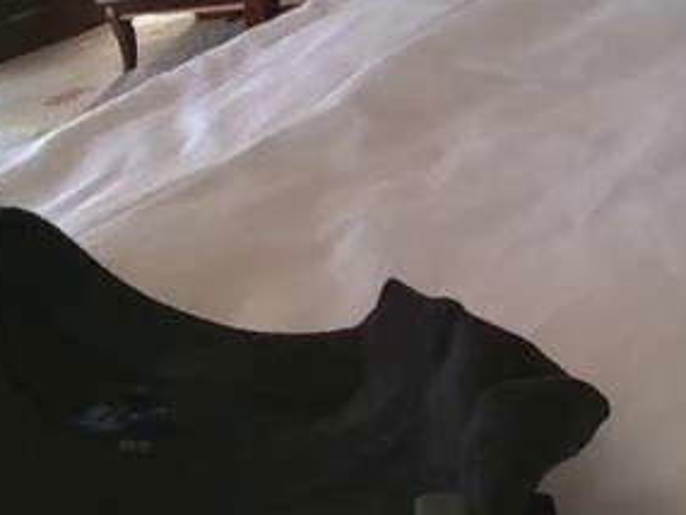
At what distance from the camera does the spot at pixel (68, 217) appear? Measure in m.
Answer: About 0.510 m.
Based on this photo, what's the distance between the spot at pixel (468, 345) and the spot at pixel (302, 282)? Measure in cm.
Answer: 13.1 cm or so.
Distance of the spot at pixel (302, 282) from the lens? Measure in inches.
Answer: Looks like 14.8 in.
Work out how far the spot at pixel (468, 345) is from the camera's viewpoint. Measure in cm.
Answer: It's 25.4 cm away.
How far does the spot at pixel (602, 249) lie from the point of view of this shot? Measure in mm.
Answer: Maybe 338 mm.
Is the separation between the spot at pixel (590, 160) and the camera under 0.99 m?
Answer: yes
